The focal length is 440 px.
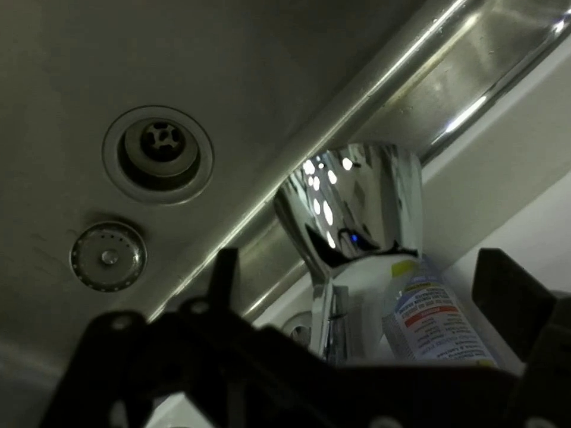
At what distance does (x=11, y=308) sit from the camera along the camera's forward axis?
1.738ft

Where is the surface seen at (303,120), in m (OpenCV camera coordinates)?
(0.018, -0.098, 0.462)

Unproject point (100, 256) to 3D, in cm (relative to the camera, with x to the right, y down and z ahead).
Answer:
(-20.7, 4.8, 48.4)

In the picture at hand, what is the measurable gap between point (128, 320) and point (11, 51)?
0.379 meters

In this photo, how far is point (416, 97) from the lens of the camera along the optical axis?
404mm

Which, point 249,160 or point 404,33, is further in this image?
point 249,160

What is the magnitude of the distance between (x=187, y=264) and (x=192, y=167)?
0.128 metres

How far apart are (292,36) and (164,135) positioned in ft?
0.528

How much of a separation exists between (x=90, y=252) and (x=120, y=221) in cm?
4.7

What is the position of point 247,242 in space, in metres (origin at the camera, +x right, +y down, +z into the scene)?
(-0.043, 0.031, 0.480)

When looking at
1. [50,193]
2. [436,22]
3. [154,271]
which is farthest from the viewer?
[154,271]

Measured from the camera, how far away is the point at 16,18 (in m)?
0.366

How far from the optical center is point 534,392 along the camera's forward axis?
0.255 feet

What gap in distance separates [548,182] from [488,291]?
31.9 centimetres

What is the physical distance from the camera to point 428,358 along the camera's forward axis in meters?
0.314

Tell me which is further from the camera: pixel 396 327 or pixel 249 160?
pixel 249 160

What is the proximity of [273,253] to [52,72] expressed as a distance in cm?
27.0

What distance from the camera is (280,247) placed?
1.478 ft

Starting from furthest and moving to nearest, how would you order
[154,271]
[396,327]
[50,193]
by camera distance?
[154,271]
[50,193]
[396,327]

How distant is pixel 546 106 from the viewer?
14.53 inches

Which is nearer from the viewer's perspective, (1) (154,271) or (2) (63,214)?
(2) (63,214)

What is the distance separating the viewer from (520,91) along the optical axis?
358 mm

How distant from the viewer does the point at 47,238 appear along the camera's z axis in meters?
0.487
